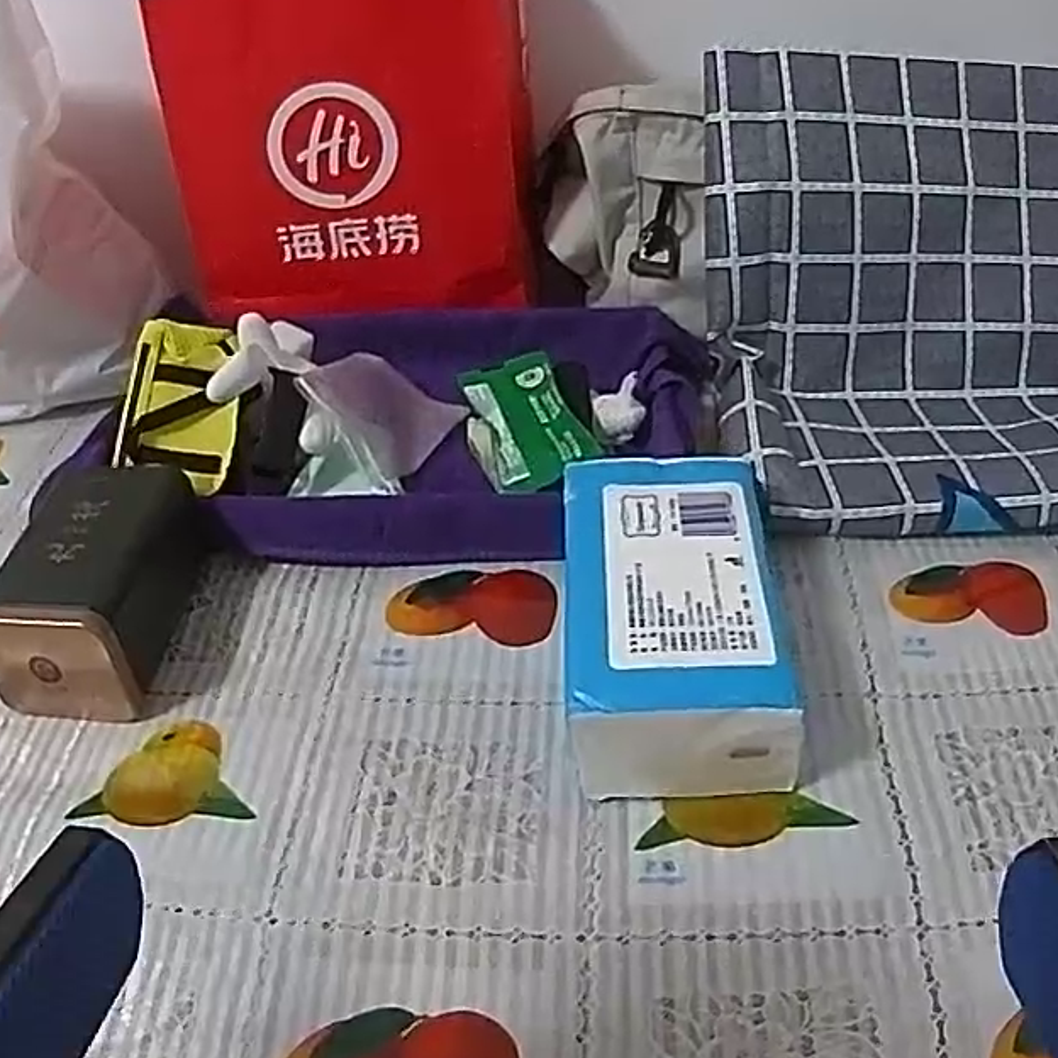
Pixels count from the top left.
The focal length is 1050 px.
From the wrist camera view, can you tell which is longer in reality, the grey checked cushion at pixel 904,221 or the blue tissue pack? The grey checked cushion
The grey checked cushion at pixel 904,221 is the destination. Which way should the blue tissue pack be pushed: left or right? Right
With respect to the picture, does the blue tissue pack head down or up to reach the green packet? Up
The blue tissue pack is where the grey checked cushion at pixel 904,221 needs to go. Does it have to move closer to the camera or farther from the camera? Closer
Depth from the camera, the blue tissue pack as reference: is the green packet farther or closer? Farther
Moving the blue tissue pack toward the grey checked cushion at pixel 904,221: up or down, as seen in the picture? Up
